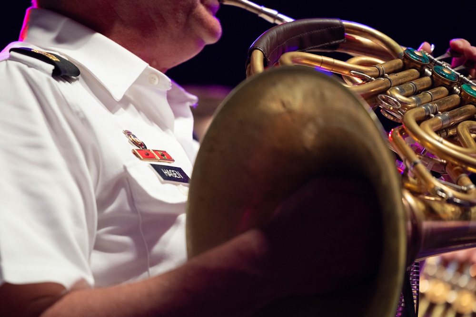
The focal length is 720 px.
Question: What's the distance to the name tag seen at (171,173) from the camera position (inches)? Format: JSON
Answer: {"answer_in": 39.2}

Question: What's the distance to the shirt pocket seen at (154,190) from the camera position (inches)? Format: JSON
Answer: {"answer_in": 37.1}

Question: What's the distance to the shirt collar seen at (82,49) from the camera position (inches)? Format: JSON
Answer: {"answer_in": 42.1}

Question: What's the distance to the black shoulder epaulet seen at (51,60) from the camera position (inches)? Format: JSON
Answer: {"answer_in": 37.7}

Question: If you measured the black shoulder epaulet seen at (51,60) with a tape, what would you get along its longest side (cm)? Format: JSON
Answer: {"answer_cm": 9.7}

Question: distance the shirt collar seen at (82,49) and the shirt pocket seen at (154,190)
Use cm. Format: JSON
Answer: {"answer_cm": 27.0}

